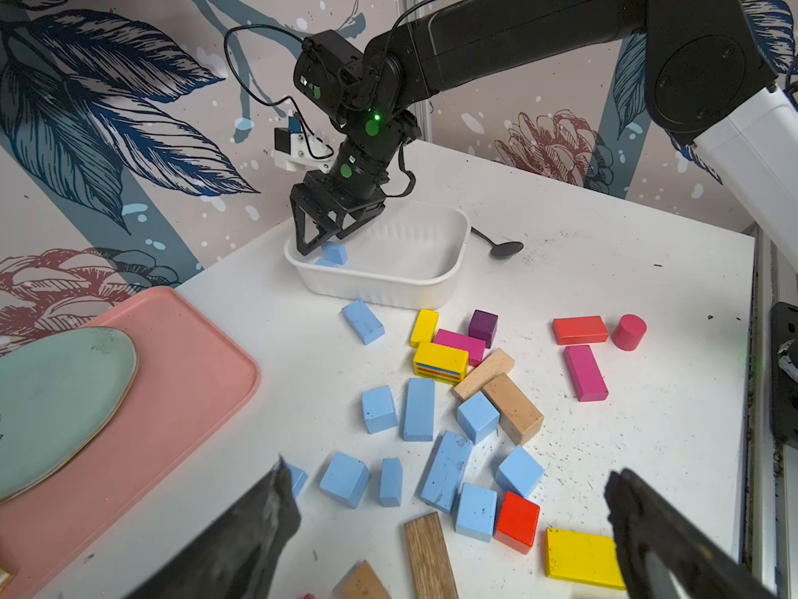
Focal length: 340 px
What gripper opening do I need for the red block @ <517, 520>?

1.2 inches

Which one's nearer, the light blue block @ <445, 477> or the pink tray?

the light blue block

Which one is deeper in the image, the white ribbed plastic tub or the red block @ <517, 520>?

the white ribbed plastic tub

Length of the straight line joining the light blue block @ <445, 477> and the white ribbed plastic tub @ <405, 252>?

12.8 inches

